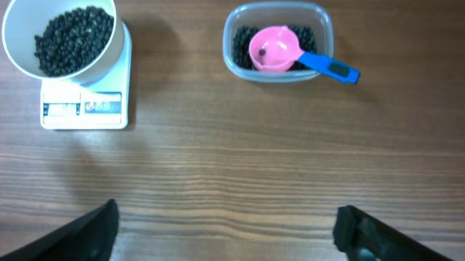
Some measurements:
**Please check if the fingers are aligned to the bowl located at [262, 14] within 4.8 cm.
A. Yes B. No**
B

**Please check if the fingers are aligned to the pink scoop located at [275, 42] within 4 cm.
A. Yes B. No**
B

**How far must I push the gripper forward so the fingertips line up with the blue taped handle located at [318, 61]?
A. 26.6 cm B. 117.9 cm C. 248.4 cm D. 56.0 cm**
A

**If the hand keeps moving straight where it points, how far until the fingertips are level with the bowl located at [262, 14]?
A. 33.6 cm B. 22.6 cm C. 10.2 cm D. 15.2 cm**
A

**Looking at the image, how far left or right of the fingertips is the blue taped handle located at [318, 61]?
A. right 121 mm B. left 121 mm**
A

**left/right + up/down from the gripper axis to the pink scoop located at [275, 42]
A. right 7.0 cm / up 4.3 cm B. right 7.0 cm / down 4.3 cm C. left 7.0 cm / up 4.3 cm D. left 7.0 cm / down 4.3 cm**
A

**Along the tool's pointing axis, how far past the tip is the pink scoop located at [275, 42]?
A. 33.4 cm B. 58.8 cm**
A

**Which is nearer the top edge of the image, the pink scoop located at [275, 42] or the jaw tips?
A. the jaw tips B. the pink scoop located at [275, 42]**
B

